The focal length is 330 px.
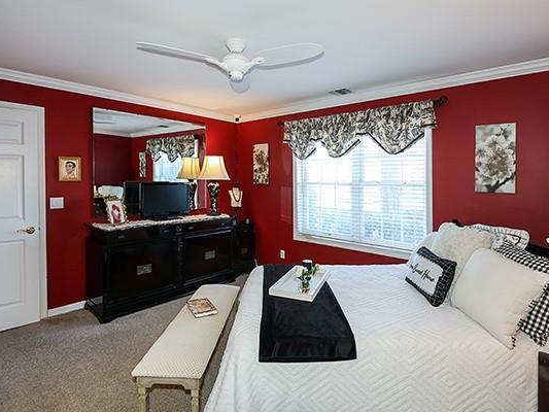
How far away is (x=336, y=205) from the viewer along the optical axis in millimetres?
4237

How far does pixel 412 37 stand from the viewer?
93.7 inches

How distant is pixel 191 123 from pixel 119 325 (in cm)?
276

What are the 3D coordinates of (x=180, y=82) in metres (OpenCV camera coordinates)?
(-0.98, -1.29, 3.42)

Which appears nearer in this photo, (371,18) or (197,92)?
(371,18)

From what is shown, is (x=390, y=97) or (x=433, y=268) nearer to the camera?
(x=433, y=268)

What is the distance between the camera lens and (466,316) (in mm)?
1878

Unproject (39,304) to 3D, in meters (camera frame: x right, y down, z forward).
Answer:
(-2.40, 1.01, 3.32)

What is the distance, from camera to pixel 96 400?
6.95 feet

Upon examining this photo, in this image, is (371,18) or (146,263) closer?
(371,18)

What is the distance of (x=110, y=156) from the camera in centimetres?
382

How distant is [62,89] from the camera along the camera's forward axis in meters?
3.40

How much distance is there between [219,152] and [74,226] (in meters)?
2.27

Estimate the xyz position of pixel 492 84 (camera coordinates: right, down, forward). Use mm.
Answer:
(2029, -1125, 3051)

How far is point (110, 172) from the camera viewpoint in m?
3.81

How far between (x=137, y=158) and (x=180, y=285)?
1.67 m

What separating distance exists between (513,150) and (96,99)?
4.27 meters

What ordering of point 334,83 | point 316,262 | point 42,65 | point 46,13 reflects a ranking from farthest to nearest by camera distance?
point 316,262
point 334,83
point 42,65
point 46,13

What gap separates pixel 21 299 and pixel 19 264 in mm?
349

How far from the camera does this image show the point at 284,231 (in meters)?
4.78

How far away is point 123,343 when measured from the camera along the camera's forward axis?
2.86 meters

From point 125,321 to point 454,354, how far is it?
9.71ft

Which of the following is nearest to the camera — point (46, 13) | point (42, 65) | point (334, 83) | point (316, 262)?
point (46, 13)
